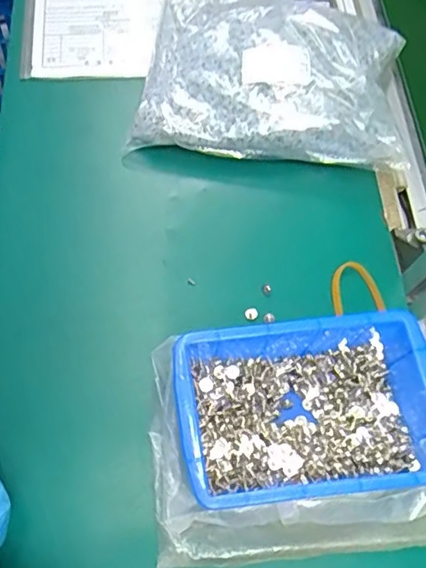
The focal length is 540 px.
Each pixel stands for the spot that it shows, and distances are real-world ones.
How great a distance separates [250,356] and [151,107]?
0.21m

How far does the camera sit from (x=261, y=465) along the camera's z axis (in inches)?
12.97

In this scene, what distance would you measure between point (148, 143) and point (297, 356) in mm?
204

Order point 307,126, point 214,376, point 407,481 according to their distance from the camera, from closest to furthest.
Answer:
point 407,481 → point 214,376 → point 307,126

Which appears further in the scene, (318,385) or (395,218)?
(395,218)

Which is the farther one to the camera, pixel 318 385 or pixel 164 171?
pixel 164 171

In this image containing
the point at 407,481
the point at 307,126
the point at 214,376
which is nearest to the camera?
the point at 407,481

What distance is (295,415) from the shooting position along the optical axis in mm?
353

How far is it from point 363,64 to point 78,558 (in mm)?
432

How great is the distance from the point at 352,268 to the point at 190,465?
0.19 meters

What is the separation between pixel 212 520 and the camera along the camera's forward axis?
1.055 ft

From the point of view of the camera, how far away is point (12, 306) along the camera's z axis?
0.37m

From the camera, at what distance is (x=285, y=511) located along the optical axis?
32.8 cm

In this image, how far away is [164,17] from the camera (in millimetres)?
477

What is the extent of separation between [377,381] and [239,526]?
0.412ft

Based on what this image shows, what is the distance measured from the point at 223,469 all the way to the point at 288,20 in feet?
1.14

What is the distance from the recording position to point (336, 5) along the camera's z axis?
524 mm

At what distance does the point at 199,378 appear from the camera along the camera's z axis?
1.103 ft

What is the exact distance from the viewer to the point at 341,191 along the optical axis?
0.44 metres

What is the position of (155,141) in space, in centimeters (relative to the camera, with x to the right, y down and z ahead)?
(-4.6, -11.3, 42.9)

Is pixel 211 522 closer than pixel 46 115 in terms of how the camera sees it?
Yes

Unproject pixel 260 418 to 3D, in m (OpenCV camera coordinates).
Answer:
(0.029, 0.085, 0.345)

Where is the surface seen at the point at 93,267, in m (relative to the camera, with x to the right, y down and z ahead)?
(-0.089, -0.012, 0.396)
